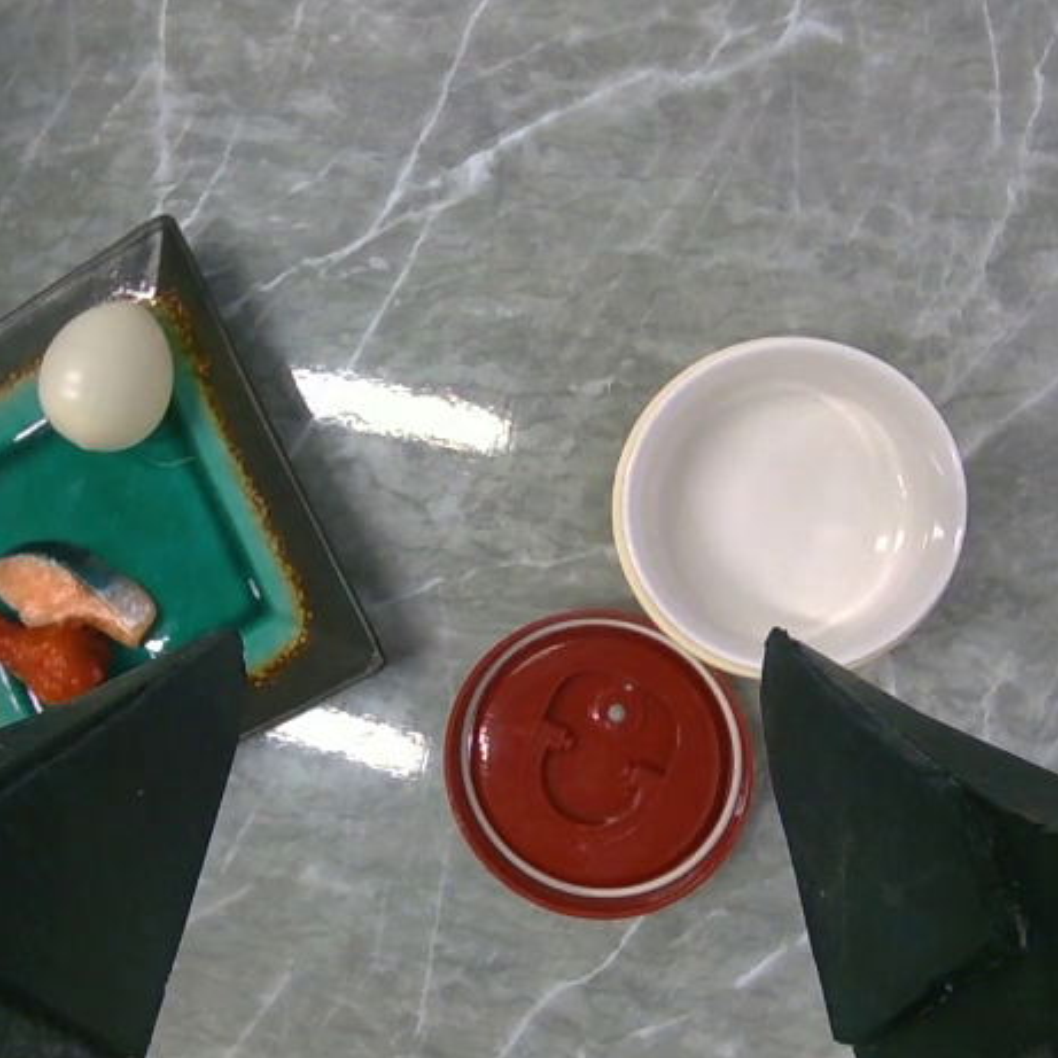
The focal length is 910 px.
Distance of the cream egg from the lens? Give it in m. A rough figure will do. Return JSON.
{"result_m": 0.34}
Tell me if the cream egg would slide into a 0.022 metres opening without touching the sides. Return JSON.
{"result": false}
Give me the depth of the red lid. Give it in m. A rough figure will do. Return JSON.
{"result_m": 0.35}
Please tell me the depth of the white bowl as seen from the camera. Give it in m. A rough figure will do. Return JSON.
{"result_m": 0.33}
